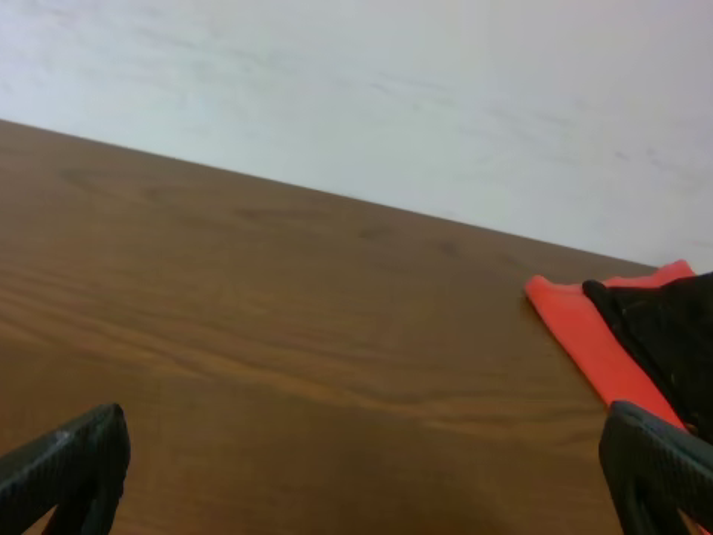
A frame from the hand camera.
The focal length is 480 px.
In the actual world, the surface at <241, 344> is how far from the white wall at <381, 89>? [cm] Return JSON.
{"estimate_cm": 34.7}
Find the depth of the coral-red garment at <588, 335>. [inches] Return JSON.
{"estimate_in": 17.6}
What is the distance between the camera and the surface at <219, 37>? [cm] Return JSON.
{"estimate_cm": 53.6}
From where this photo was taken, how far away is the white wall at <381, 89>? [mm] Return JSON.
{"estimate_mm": 551}
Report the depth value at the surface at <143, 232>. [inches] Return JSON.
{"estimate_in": 17.6}
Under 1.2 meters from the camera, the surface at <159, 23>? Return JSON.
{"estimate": true}
